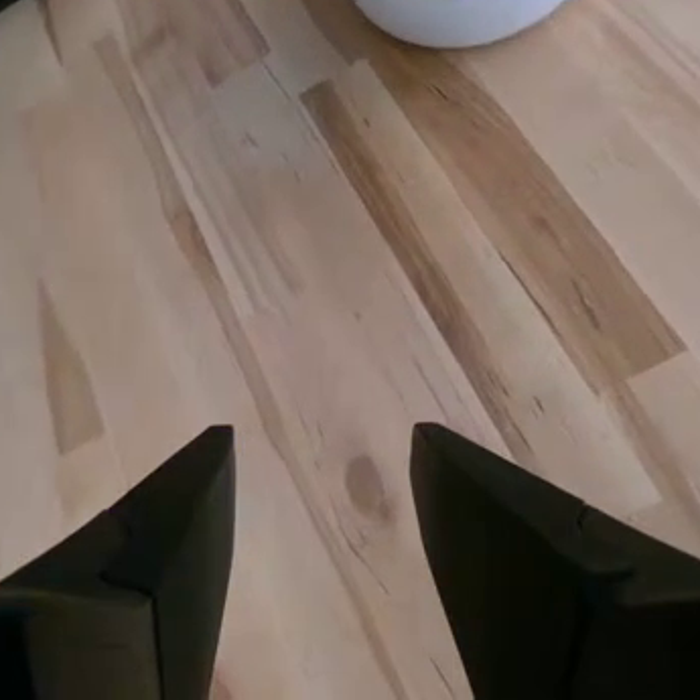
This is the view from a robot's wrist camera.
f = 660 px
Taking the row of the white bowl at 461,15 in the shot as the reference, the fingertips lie below it.
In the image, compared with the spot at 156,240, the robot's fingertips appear lower.
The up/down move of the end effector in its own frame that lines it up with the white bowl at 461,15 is 0.093 meters up.
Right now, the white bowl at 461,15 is 0.296 meters from the gripper tips.
